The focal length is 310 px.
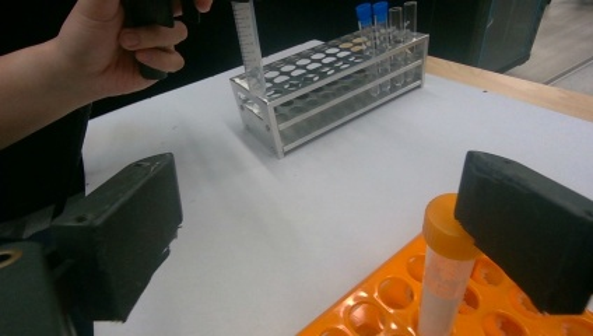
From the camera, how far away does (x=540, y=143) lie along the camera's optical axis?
0.307m

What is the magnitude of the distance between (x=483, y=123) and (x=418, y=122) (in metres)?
0.070

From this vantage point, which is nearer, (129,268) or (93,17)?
(129,268)

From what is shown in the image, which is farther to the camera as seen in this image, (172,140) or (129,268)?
(172,140)

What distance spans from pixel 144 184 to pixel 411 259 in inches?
6.19

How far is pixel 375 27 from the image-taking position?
1.226ft

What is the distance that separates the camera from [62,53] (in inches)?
10.56

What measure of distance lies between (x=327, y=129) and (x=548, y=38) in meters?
2.676

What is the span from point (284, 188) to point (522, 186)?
257 mm

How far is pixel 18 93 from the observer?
0.936ft

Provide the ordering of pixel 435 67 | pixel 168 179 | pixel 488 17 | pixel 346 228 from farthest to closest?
pixel 488 17
pixel 435 67
pixel 346 228
pixel 168 179

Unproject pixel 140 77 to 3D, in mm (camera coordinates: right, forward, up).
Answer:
(-160, 311, 93)

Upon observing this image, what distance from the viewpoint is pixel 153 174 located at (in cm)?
7.8

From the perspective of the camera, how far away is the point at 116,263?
0.062 metres

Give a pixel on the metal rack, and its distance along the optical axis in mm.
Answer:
(329, 84), 369 mm

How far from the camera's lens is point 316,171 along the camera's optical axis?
12.92 inches

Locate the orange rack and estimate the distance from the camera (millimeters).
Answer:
[364, 308], 161 millimeters

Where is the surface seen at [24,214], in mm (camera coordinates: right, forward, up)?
(-1095, 1216, -190)

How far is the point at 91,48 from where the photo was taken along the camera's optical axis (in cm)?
26.3
